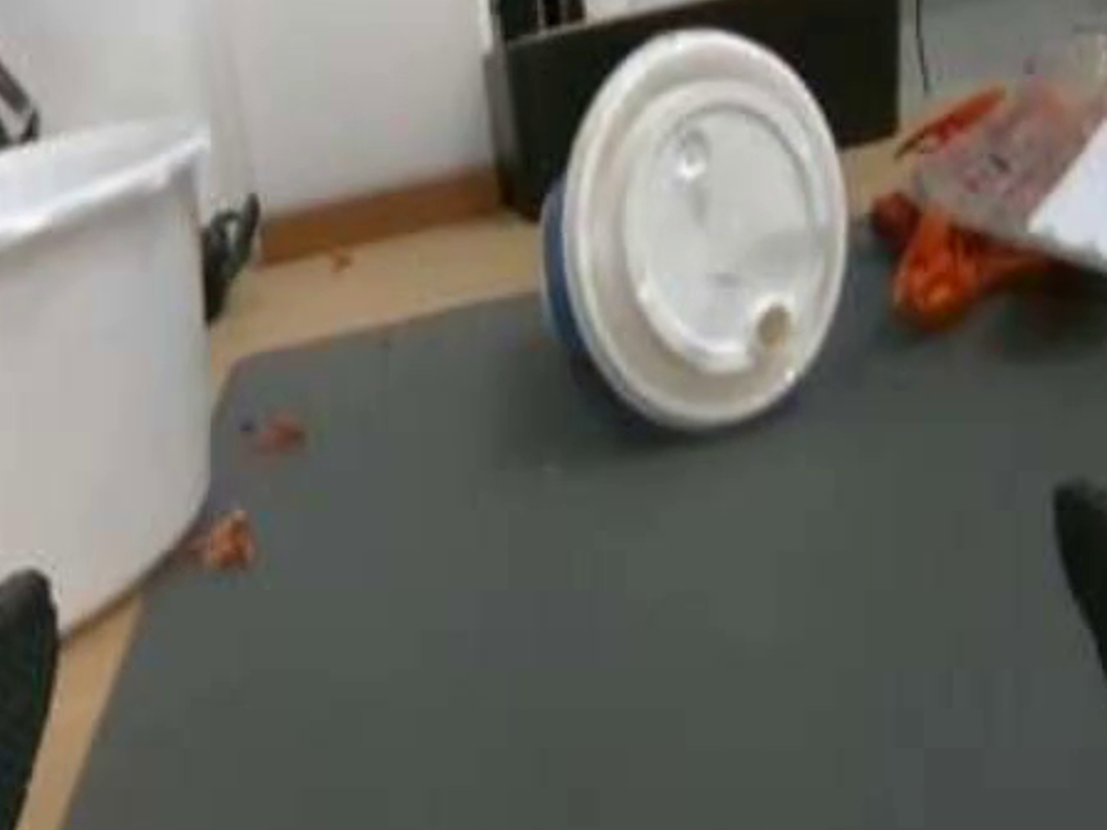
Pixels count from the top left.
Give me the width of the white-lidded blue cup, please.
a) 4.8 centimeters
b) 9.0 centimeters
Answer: b
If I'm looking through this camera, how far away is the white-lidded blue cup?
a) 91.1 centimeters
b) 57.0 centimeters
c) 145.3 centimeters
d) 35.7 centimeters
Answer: d
